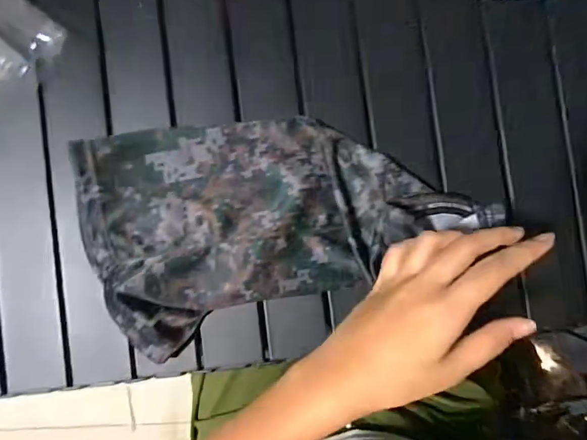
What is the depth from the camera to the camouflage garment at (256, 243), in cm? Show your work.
Opposite edges: (132, 345), (501, 205)
Physical size across the view ≈ 32.9 cm
Size in the image = √((501 - 132)² + (345 - 205)²) = 395 px
Focal length ≈ 400 px
Distance = focal length · physical size / size in the image = 400 · 32.9 / 395 = 33.3 cm
